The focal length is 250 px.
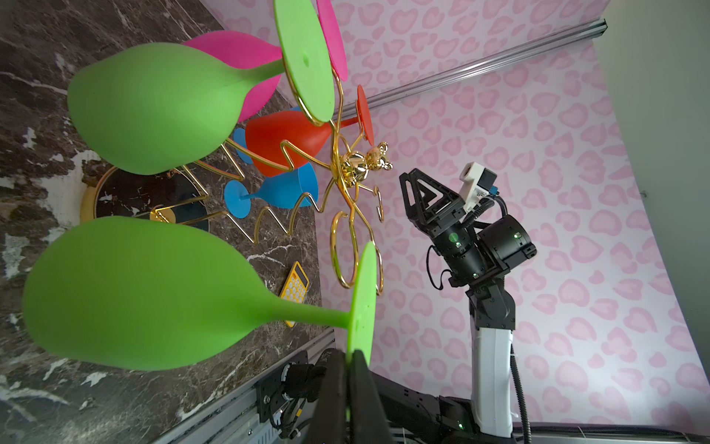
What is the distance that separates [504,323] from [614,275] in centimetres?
54.1

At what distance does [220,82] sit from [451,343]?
84.8 centimetres

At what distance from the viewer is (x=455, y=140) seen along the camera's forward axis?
32.99 inches

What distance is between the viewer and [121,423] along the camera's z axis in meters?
0.28

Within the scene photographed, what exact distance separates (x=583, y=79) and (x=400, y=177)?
729 mm

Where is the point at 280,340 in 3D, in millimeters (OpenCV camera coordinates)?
(-152, 258, 578)

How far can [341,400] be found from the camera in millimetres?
69

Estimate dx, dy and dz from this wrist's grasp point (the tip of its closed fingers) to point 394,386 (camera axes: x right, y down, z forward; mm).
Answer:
(98, 256, 401)

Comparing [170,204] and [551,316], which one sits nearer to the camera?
[170,204]

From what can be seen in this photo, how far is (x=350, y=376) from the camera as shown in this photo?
0.08 meters

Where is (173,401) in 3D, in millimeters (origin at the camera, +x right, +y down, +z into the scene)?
(-234, 228, 337)

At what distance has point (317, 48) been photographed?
0.16 m

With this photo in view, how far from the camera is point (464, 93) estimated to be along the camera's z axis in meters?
0.84

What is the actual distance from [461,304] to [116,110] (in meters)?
0.85

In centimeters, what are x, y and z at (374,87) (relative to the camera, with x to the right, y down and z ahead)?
(10.4, -44.0, 87.2)

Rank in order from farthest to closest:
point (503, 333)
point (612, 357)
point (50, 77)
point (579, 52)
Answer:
1. point (579, 52)
2. point (612, 357)
3. point (503, 333)
4. point (50, 77)

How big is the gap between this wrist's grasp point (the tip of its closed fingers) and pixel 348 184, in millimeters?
177

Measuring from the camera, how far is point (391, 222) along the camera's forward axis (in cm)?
87.5

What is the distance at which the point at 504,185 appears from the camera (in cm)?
77.8

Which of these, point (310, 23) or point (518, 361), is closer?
point (310, 23)

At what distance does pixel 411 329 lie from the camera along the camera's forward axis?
806 mm

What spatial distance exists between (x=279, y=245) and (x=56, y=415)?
1.414 feet

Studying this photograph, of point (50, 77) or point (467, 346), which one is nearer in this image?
point (50, 77)

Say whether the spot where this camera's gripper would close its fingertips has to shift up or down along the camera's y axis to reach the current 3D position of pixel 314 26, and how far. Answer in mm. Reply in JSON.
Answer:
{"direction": "up", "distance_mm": 168}

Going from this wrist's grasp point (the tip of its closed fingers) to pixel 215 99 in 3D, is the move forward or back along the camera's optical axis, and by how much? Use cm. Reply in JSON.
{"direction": "forward", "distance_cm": 7.6}

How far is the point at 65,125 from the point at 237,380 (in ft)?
1.38

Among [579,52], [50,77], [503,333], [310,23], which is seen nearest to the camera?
[310,23]
